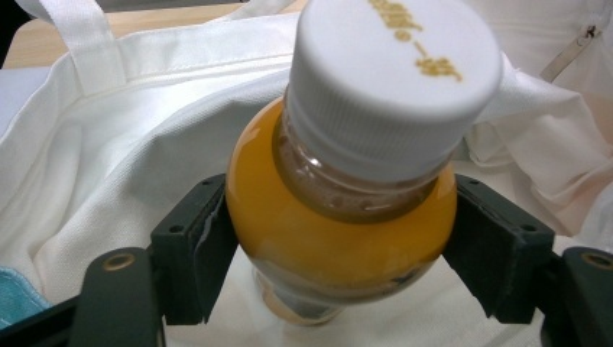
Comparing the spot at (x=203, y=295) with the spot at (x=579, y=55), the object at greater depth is the spot at (x=579, y=55).
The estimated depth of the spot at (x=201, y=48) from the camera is 0.20 m.
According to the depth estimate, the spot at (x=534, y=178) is 0.19 m from the camera.
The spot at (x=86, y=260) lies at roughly 0.13 m from the camera.
